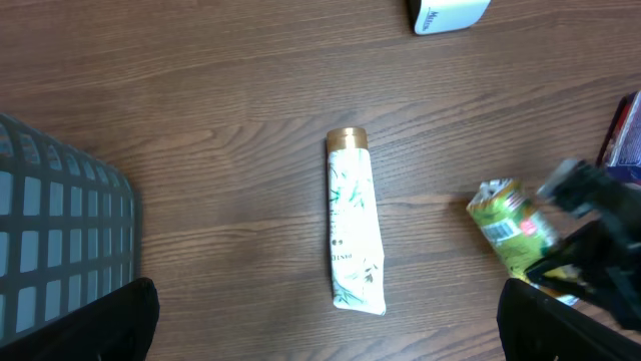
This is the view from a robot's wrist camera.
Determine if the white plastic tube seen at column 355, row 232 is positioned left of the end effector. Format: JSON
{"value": false}
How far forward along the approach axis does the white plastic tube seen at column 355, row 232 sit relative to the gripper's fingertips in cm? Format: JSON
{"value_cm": 22.5}
